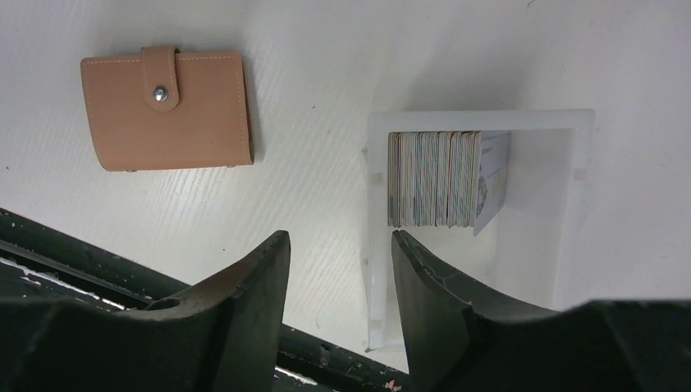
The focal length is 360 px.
Q: please estimate depth for the spot at (58, 140)
A: About 0.255 meters from the camera.
Q: Which one is closer up, the spot at (317, 128) or the spot at (487, 203)?
A: Should be the spot at (487, 203).
Q: So how far away from us is the spot at (476, 49) in this picture?
A: The camera is 0.249 meters from the spot at (476, 49).
